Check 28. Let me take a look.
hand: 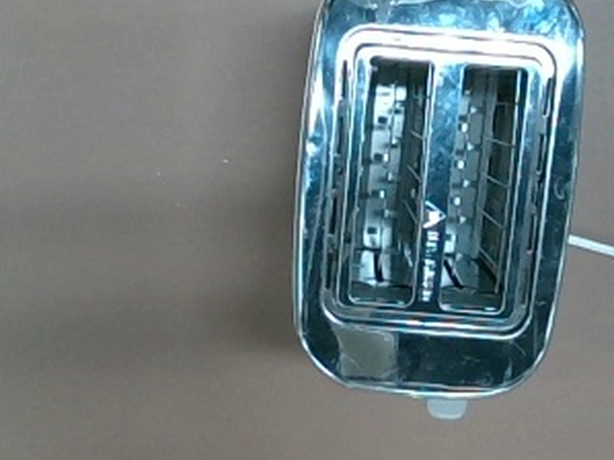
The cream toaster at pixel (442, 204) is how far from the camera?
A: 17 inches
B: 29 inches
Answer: A
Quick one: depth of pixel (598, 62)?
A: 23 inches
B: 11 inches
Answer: A
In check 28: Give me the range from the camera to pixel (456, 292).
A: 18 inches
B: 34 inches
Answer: A
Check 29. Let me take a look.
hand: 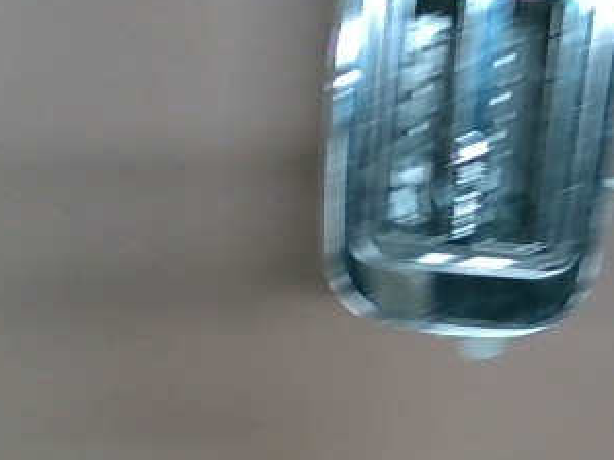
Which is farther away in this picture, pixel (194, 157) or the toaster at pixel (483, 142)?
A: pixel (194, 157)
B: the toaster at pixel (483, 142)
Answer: A
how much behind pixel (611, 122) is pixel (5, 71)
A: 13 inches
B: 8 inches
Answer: B
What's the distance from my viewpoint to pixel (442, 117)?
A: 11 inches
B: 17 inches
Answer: B
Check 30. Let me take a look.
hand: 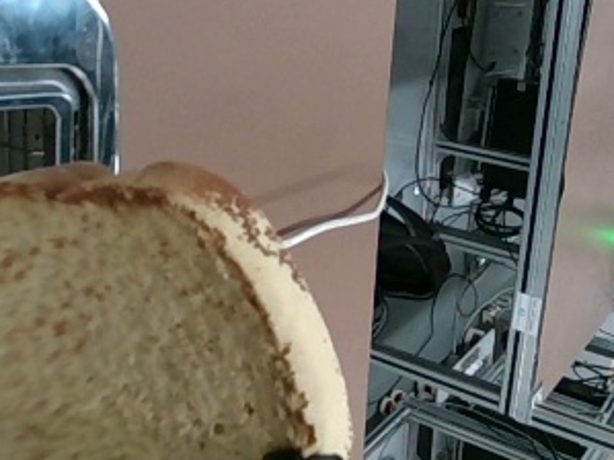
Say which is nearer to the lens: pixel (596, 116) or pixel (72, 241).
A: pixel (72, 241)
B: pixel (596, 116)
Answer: A
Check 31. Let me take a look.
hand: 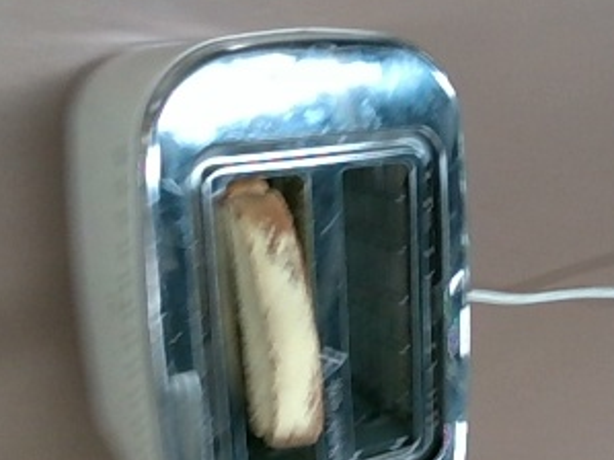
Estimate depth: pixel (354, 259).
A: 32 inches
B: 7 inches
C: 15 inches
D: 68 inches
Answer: C
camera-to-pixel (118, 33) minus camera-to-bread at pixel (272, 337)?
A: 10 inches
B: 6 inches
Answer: B
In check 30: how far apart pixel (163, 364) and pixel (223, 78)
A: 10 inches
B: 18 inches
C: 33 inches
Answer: B
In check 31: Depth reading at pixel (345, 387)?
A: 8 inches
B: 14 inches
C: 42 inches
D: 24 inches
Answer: B
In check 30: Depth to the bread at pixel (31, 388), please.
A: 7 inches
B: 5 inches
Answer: A
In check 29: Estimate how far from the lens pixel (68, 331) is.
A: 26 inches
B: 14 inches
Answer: A
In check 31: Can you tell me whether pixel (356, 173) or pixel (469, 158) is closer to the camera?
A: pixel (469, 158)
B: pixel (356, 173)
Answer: B
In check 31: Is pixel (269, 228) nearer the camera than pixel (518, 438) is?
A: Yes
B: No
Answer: A
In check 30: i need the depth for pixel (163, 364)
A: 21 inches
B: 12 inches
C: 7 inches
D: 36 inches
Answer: C
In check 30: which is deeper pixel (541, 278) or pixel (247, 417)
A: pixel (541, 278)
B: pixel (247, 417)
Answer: A
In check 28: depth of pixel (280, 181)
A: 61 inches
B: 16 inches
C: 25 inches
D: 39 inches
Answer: C
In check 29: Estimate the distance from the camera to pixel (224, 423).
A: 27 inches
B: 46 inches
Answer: A
